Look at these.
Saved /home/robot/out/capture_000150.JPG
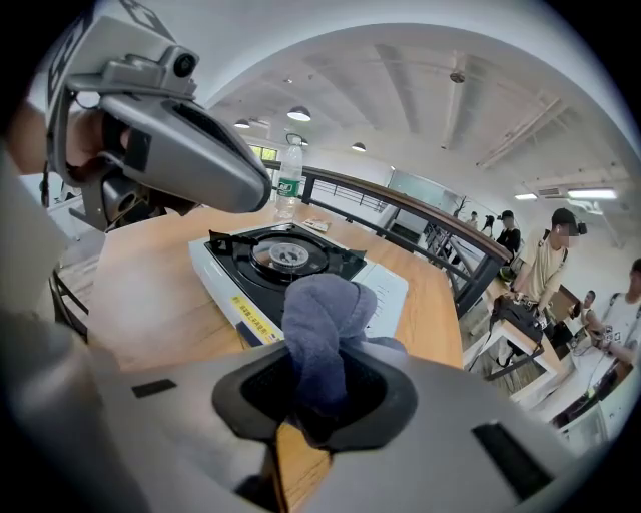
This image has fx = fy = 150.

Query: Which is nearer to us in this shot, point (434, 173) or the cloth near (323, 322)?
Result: The cloth near (323, 322).
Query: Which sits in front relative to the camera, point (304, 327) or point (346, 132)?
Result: Point (304, 327).
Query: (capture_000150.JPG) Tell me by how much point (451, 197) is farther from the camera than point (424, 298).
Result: Around 404 centimetres.
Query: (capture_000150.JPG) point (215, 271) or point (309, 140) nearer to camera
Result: Point (215, 271).
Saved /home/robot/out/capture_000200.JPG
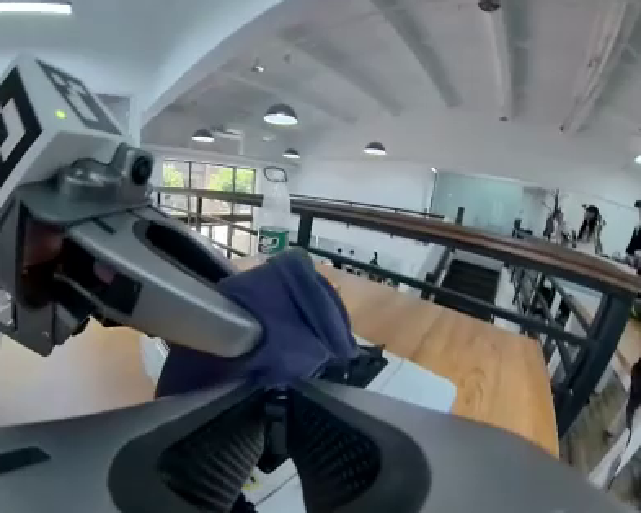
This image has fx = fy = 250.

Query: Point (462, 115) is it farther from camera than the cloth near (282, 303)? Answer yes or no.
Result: Yes.
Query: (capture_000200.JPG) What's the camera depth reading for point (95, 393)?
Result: Around 23 centimetres.
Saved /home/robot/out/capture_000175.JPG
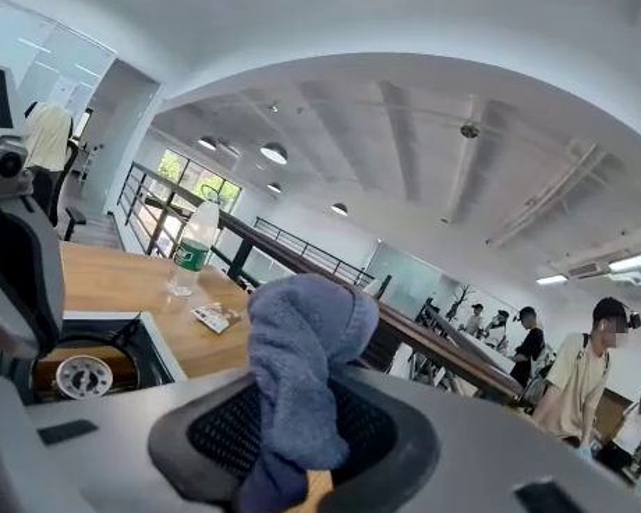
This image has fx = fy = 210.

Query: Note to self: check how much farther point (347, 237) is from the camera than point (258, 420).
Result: Around 644 centimetres.
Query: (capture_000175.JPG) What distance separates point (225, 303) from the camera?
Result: Around 66 centimetres.
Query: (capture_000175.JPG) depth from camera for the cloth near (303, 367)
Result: Around 8 centimetres.
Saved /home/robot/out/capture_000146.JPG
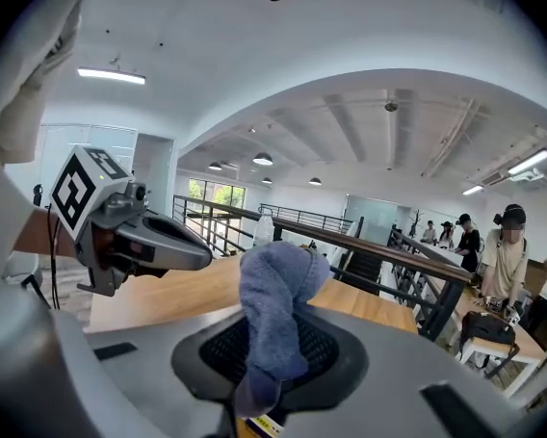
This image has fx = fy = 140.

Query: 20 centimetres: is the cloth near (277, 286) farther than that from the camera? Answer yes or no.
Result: No.
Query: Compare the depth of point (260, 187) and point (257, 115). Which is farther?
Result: Point (260, 187).
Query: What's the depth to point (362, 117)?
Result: Around 291 centimetres.
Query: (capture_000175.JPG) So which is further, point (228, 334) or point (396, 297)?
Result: Point (396, 297).
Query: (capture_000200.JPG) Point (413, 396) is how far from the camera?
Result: Around 25 centimetres.
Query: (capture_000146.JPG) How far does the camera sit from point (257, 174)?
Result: Around 709 centimetres.
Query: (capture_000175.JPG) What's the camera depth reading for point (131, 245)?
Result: Around 188 centimetres.
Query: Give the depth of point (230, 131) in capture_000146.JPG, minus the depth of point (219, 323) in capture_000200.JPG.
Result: 425 centimetres.
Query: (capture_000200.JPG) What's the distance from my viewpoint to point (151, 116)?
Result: Around 286 centimetres.
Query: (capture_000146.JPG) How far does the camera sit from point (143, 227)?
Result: Around 12 centimetres.
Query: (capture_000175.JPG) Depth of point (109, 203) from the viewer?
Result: Around 244 centimetres.
